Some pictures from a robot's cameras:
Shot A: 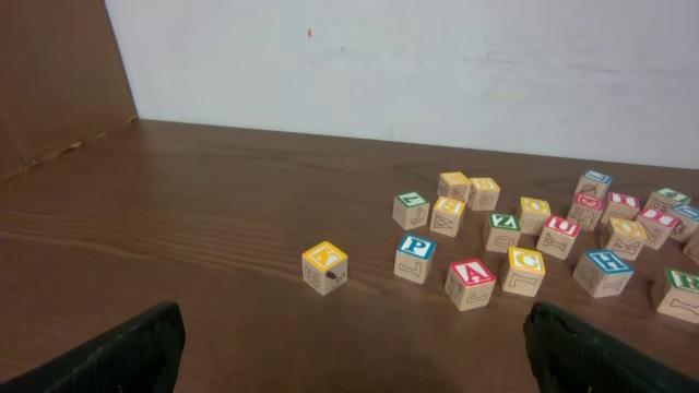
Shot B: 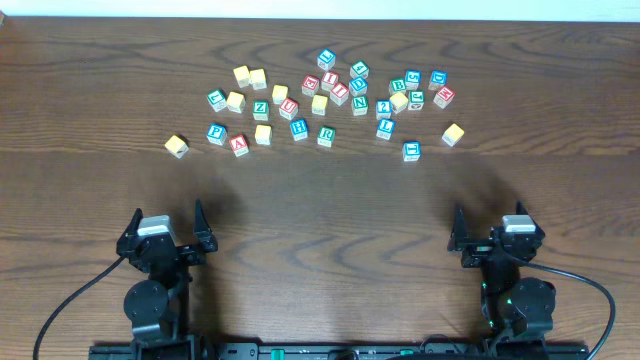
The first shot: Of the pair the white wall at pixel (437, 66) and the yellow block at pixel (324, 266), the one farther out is the white wall.
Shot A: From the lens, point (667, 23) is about 47.2 centimetres away.
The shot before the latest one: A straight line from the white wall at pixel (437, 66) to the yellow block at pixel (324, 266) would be 39.0 centimetres long.
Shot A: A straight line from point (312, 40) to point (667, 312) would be 54.6 centimetres long.
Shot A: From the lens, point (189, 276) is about 33.0 centimetres away.
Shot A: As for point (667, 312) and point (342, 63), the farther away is point (342, 63).
